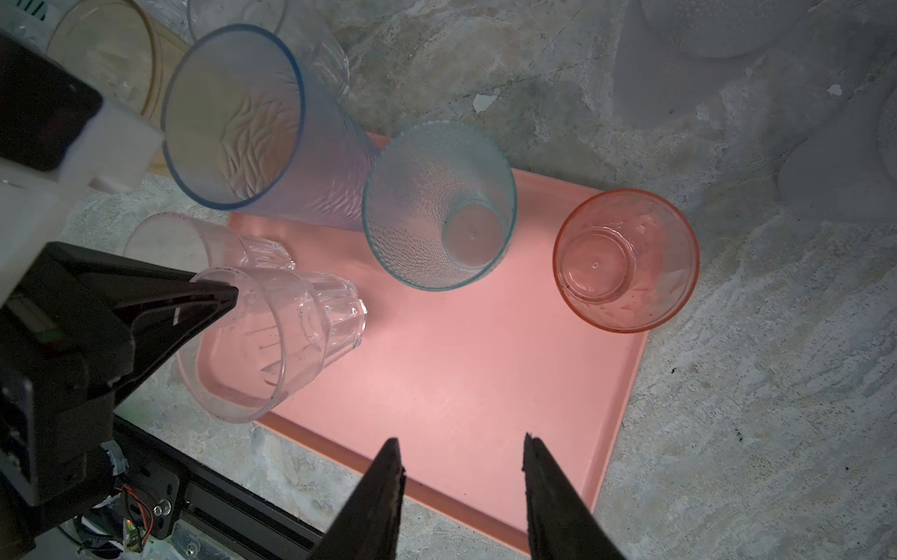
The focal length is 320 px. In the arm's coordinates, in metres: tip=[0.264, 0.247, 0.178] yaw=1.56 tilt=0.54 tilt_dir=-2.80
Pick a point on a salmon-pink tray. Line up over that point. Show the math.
Salmon-pink tray: pixel (478, 364)
Spot straight below the gripper: (498, 351)
Gap right in the picture: about -0.017 m
Gap up in the picture: about -0.011 m
Picture right, in the arm's axes = (cos(yaw), sin(yaw)) = (cos(1.56), sin(1.56)) = (0.011, 1.000)
Picture up, in the arm's axes = (-sin(yaw), cos(yaw)) = (-1.000, 0.011)
Move = gap right * picture right + gap up * picture up = -0.017 * (0.011, 1.000) + (-0.011) * (-1.000, 0.011) = (0.011, -0.017) m
Target = tip + move = (0.264, 0.247) + (0.011, -0.017) = (0.275, 0.230) m
Distance to move = sqrt(0.011^2 + (-0.017)^2) = 0.02025 m
Lined up already (within 0.02 m)? 0.02025 >= 0.02, so no
